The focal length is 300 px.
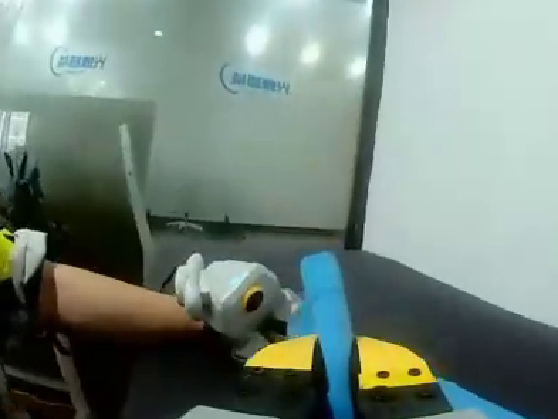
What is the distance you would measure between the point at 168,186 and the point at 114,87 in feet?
1.26

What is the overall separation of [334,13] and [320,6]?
0.06 meters

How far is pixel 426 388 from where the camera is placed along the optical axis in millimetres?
65

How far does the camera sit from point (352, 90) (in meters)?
1.04

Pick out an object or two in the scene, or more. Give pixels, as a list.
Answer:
- yellow-and-white wristband (14, 260)

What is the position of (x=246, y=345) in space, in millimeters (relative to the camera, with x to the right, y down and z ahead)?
(-34, 124, 254)

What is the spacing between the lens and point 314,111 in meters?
1.01

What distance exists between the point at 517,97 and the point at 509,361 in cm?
56.0

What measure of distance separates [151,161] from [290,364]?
94.4 cm

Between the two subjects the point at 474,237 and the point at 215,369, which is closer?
the point at 215,369

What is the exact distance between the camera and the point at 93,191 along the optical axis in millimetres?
864

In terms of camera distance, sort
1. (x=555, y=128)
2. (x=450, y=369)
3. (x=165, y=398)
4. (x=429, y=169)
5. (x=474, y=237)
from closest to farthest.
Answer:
(x=165, y=398) < (x=450, y=369) < (x=555, y=128) < (x=474, y=237) < (x=429, y=169)

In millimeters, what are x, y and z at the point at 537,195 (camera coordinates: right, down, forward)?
(520, -25, 441)

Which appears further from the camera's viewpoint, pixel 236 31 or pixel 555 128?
pixel 236 31

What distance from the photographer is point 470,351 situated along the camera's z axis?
0.33m

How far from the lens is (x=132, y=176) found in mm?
896

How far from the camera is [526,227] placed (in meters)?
0.47

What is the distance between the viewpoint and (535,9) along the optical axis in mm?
378
